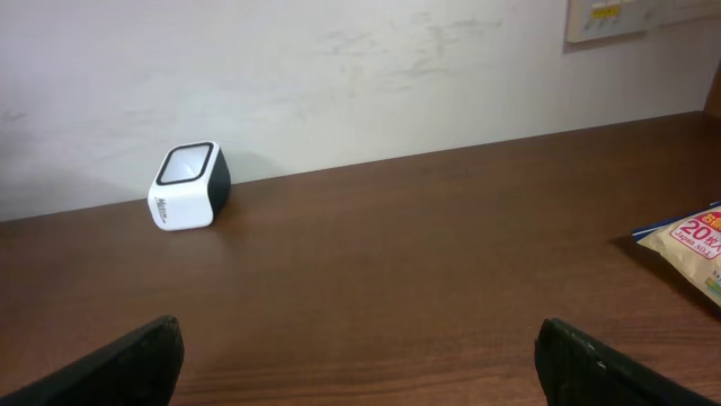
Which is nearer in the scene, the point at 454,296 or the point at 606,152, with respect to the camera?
the point at 454,296

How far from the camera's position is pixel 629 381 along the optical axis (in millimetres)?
64

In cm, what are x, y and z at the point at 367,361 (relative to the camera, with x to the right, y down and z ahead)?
(0.8, 12.6, 28.7)

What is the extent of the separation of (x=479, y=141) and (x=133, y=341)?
0.620 m

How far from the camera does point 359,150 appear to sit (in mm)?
631

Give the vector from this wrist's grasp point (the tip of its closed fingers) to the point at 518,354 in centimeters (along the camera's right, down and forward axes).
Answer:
(12.1, 7.9, 17.6)

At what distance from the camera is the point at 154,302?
39.5cm

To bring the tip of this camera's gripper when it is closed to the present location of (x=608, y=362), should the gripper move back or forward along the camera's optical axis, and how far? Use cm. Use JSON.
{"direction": "back", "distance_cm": 2.6}

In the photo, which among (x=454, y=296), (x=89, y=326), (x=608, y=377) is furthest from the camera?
(x=89, y=326)

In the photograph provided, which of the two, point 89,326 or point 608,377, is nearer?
point 608,377

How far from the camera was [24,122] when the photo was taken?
59.1 centimetres

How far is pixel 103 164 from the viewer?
2.065 feet

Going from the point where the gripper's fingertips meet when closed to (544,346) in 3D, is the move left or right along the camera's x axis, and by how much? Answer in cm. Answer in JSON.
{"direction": "right", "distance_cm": 4.7}

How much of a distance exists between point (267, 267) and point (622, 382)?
38.4cm

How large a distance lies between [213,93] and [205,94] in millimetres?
13

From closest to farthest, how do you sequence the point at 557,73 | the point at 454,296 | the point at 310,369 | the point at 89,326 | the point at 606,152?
1. the point at 310,369
2. the point at 454,296
3. the point at 89,326
4. the point at 606,152
5. the point at 557,73

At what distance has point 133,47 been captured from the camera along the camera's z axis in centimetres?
54.3

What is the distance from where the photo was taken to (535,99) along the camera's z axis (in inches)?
23.31

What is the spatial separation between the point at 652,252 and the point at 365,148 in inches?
16.34

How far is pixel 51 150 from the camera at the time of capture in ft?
2.017

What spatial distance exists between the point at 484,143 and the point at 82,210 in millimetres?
725

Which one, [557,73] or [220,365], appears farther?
[557,73]

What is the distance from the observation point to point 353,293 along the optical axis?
14.03 inches

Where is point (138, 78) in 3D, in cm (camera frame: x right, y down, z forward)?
(-34.1, -19.2, 56.3)

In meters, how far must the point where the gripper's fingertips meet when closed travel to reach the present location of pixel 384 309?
0.246

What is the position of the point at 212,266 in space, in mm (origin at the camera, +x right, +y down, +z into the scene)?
(-174, 78, 437)

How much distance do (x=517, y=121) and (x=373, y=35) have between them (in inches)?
10.90
